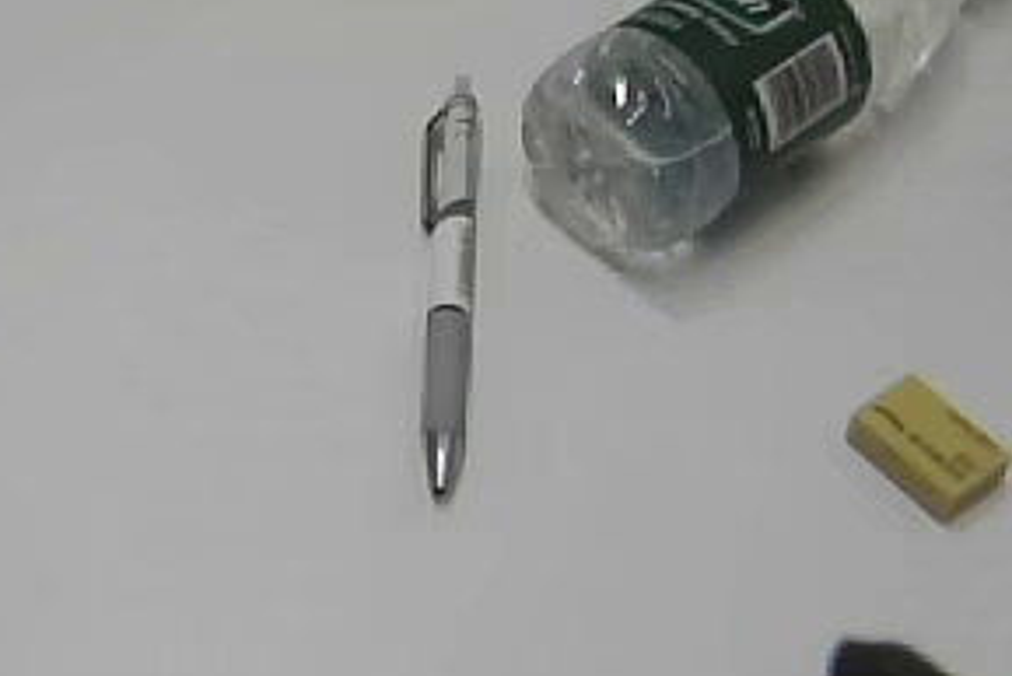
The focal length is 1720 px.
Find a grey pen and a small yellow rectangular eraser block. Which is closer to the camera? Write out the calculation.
Grey pen: at (456, 134), depth: about 49.3 cm
Small yellow rectangular eraser block: at (922, 443), depth: about 41.6 cm
Compare the depths: 41.6 < 49.3
Closer to the camera: small yellow rectangular eraser block
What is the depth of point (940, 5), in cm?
48.6
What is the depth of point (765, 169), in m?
0.46
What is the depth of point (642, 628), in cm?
39.8
